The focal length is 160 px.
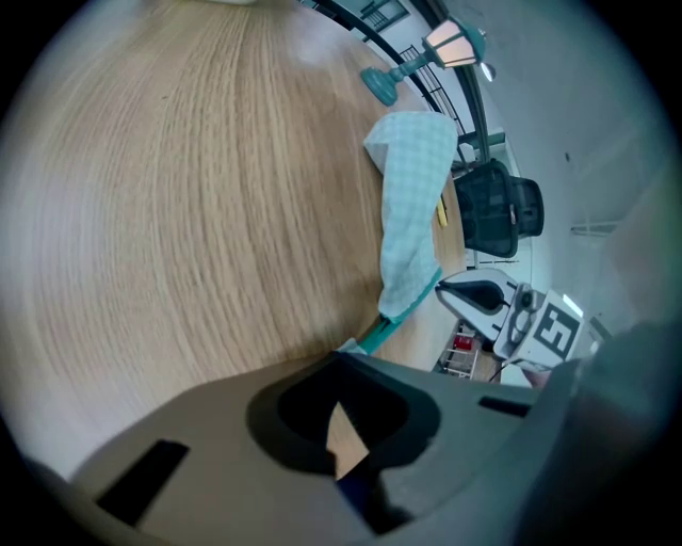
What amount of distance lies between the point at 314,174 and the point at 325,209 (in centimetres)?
2.5

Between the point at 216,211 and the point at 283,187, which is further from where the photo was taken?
the point at 283,187

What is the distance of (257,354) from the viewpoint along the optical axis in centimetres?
7.3

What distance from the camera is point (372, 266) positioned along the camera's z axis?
0.436 feet

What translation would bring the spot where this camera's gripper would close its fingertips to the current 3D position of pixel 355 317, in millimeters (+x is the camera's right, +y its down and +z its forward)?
(4, -20, 9)

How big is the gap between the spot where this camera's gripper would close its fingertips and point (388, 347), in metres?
0.064

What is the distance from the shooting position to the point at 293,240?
0.287 ft

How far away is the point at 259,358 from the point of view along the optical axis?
7.3 cm

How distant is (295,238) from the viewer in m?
0.088

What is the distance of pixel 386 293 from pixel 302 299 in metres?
0.080

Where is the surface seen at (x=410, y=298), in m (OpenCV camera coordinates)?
(0.074, 0.026, 0.157)

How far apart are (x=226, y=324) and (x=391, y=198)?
0.149 metres

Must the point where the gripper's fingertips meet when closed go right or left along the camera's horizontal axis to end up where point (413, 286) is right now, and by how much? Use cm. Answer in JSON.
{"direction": "right", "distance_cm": 7.3}

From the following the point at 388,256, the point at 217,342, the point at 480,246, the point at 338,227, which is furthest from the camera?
the point at 480,246

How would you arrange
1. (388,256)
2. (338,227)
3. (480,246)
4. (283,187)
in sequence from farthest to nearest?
(480,246) > (388,256) > (338,227) > (283,187)

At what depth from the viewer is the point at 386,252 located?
0.464 feet

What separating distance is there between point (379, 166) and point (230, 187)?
0.131 metres

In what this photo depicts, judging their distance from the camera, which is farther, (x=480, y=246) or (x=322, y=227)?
(x=480, y=246)

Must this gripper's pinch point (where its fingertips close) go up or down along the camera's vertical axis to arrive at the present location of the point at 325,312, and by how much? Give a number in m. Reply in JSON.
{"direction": "up", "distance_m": 0.028}

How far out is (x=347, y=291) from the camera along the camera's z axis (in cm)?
11.4

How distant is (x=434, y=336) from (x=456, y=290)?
0.371ft

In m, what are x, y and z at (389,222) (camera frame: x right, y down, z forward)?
(0.045, -0.046, 0.138)

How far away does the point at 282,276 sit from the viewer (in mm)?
83

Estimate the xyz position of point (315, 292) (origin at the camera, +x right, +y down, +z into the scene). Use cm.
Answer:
(-1.4, 1.2, 9.7)

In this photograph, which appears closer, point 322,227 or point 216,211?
point 216,211

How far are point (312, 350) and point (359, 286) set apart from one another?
0.057 metres

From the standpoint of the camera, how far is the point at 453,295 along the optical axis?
0.598ft
